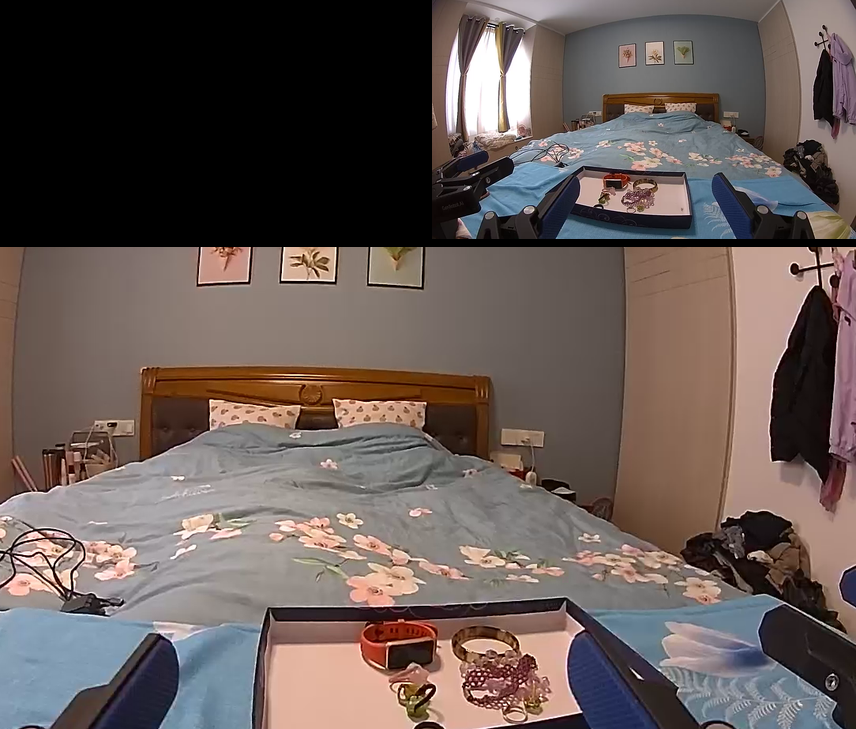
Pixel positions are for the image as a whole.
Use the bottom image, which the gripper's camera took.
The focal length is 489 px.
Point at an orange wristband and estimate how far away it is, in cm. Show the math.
Position in the image: (396, 642)
Opposite edges: (360, 650), (437, 642)
Span in pixels = √((437 − 360)² + (650 − 642)²) = 77 px
Real span ≈ 6.4 cm
Distance from the camera = focal length × real span / span in pixels = 489 × 6.4 / 77 = 40.6 cm
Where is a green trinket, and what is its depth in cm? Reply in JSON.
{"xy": [416, 699], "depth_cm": 33.1}
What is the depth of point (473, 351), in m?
2.455
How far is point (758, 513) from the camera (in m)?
1.441
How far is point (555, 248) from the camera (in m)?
2.366
